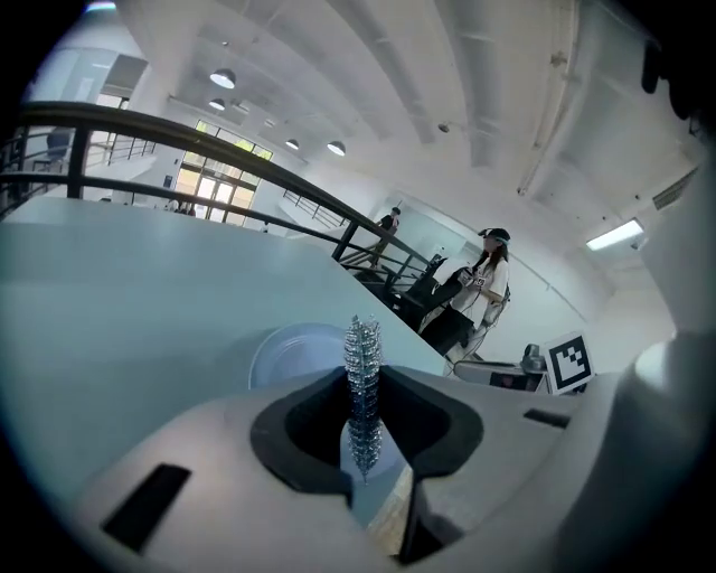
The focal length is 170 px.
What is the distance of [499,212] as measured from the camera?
282.2cm

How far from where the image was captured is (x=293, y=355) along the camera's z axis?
257mm

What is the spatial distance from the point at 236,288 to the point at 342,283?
39.3cm

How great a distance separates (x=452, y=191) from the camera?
332.0cm

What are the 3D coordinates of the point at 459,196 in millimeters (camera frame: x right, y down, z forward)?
(2273, -2001, 3256)

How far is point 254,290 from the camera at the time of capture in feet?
1.162

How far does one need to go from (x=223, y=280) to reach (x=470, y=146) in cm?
425.2

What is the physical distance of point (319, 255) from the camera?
791 millimetres

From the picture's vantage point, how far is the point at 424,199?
12.074 feet

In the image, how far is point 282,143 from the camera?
4.682 metres

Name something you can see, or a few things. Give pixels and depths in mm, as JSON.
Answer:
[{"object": "plate", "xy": [292, 354], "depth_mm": 257}]

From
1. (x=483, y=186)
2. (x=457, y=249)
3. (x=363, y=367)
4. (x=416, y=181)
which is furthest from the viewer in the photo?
(x=457, y=249)

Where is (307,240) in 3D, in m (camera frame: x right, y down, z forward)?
(-0.825, -0.715, 2.599)

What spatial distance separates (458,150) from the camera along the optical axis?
302.4 centimetres

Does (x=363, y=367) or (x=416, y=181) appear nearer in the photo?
(x=363, y=367)

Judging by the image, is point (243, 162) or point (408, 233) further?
point (408, 233)

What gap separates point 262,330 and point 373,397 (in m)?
0.263

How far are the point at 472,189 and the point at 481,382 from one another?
4370 mm
